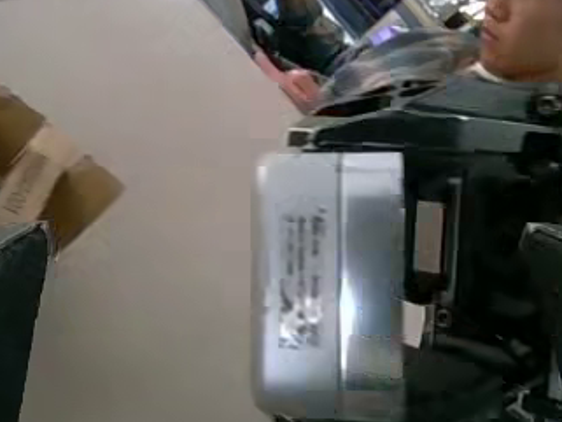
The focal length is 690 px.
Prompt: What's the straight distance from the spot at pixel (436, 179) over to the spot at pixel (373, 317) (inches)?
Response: 2.3

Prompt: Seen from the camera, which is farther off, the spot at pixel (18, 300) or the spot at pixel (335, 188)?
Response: spot at pixel (335, 188)

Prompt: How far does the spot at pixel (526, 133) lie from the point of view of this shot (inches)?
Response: 6.2

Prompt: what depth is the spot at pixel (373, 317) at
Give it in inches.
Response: 4.3

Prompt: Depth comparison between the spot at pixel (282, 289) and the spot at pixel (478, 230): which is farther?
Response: spot at pixel (478, 230)

